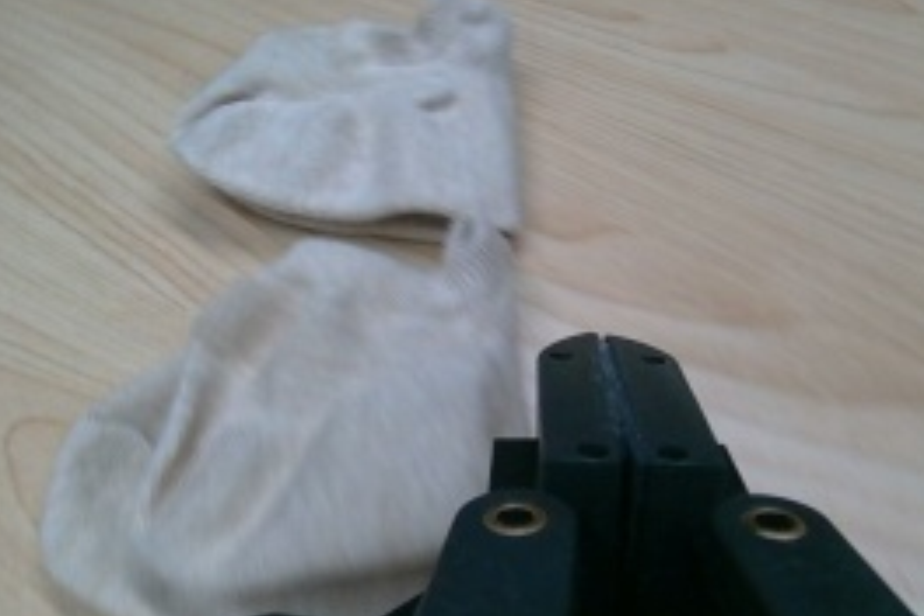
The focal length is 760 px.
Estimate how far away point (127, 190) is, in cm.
21.1
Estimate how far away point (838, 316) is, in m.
0.186
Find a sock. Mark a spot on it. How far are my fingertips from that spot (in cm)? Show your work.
Where the fingertips would meet: pixel (597, 418), depth ≈ 11.2 cm
Sock: pixel (344, 131), depth ≈ 19.3 cm
Ahead = object depth − fingertip depth = 19.3 − 11.2 = 8.1 cm
Right of the fingertips ≈ -5.8 cm
Down from the fingertips ≈ -6.8 cm
Total distance = √(ahead² + right² + down²) = √(8.1² + (-5.8)² + (-6.8)²) = 12.1 cm
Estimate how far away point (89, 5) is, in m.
0.268
